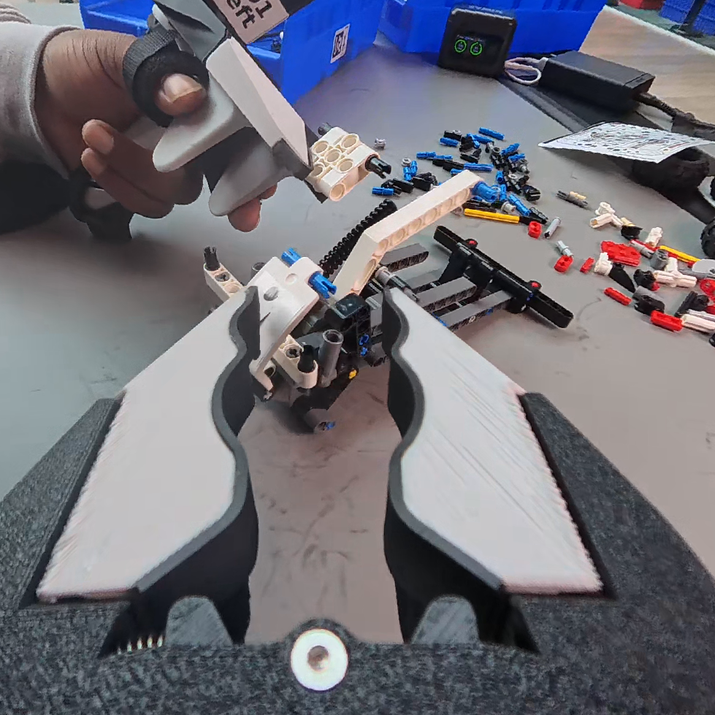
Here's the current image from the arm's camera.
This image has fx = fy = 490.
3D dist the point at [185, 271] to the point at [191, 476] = 0.231 metres.
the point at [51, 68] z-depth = 0.231 metres.
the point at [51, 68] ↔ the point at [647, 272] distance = 0.366 metres.
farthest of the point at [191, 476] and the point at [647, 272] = The point at [647, 272].
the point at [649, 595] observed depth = 0.066 metres.
